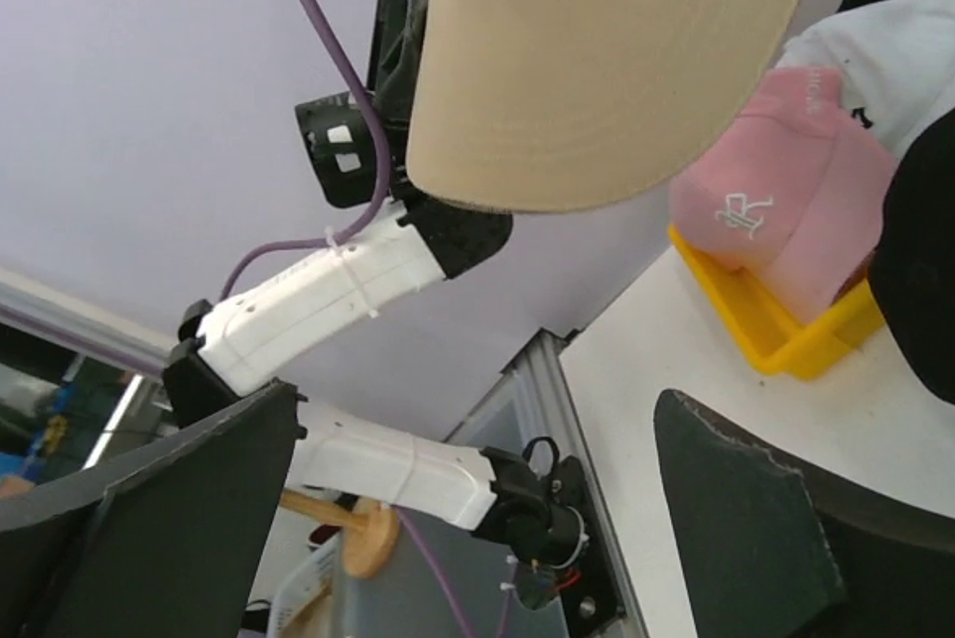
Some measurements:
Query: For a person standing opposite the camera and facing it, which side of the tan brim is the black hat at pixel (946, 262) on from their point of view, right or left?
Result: left
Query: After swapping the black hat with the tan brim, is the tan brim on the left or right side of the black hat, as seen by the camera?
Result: right
